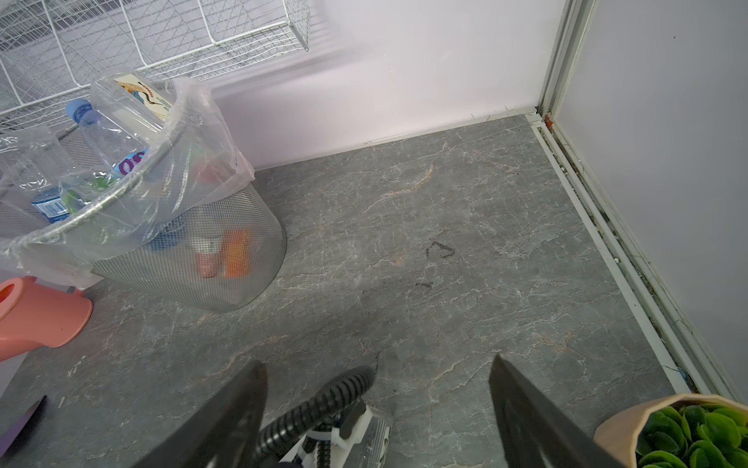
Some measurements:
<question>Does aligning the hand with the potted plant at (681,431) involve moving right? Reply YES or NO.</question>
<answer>YES</answer>
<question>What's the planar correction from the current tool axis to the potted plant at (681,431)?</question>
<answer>right: 9 inches and down: 5 inches</answer>
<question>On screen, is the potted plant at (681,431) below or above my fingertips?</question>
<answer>below</answer>
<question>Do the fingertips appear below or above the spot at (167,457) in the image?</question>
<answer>above</answer>
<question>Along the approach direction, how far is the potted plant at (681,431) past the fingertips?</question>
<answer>2 inches</answer>
